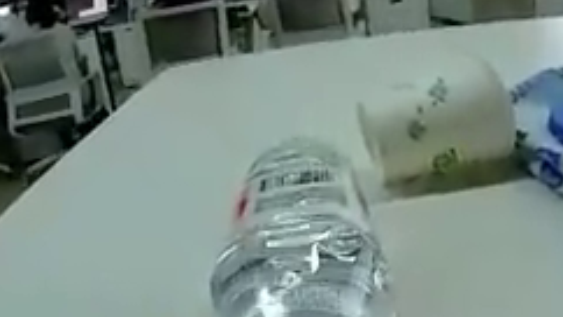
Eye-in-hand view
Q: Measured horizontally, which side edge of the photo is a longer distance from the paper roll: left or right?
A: left
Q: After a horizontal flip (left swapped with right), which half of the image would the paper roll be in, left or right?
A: left
